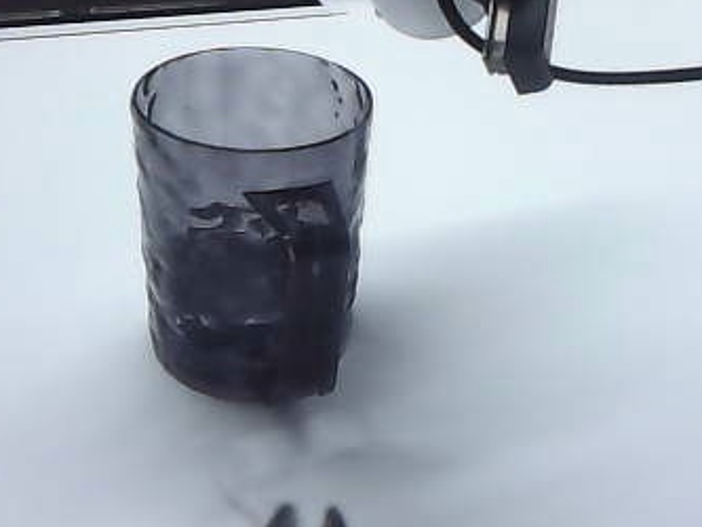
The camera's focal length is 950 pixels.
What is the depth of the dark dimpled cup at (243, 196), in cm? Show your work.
Physical span ≈ 11.9 cm
Opposite edges: (226, 396), (256, 49)
Span in pixels = √((256 - 226)² + (396 - 49)²) = 348 px
Depth = focal length × physical span / span in pixels = 950 × 11.9 / 348 = 32.5 cm
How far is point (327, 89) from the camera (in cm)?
33.6
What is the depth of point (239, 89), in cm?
34.1
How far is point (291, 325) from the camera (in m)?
0.307
